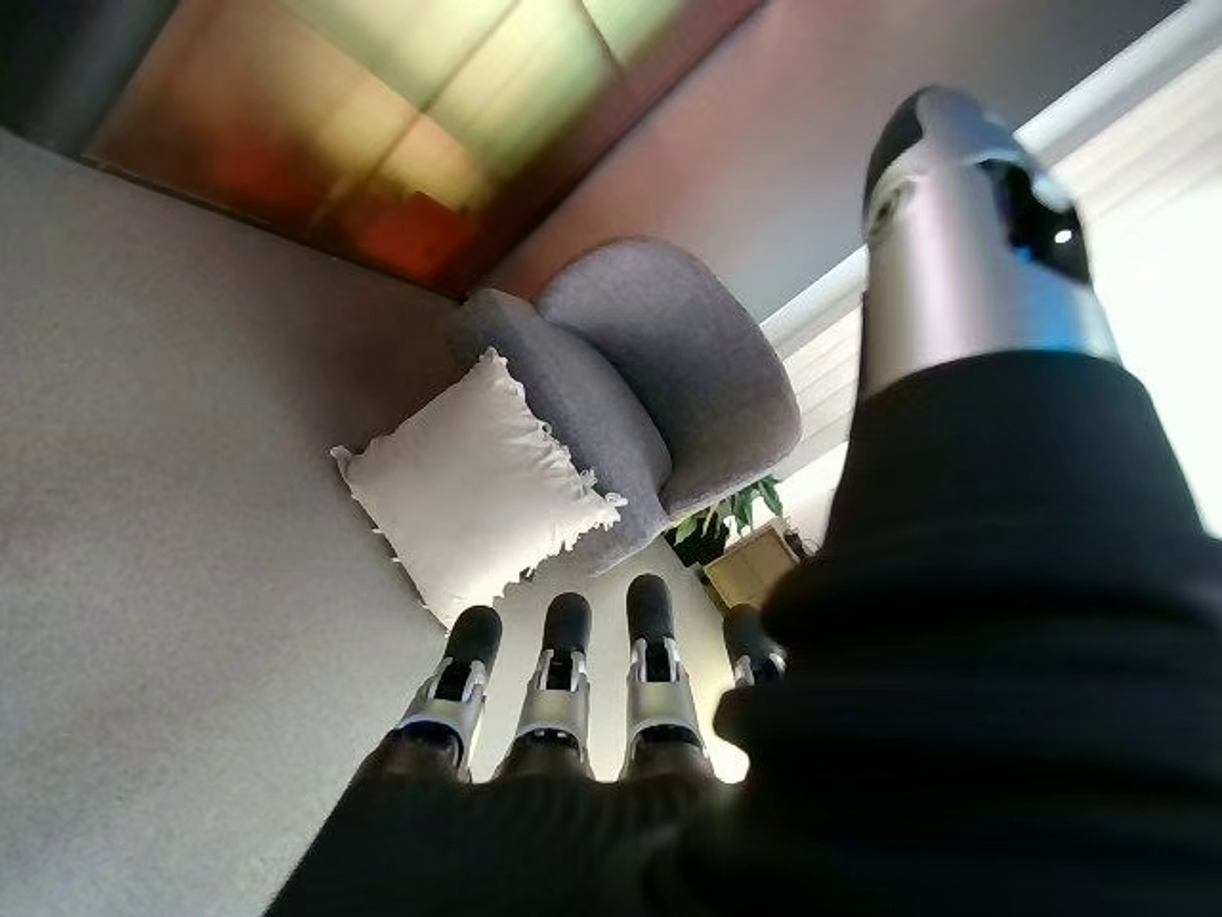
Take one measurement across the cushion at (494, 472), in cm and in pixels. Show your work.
Actual span: about 36.2 cm
Endpoints: (390, 540), (551, 436)
Span in pixels = sqrt((551 - 390)^2 + (540 - 436)^2) = 192 px
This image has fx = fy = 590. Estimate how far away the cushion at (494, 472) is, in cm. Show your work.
Distance from the camera = focal length * actual span / span in pixels = 590 * 36.2 / 192 = 111.2 cm
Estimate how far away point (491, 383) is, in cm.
112.7
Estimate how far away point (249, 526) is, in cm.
93.3
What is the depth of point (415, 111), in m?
1.414
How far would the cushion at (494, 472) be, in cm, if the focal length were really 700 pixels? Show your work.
Distance from the camera = focal length * actual span / span in pixels = 700 * 36.2 / 192 = 132.0 cm
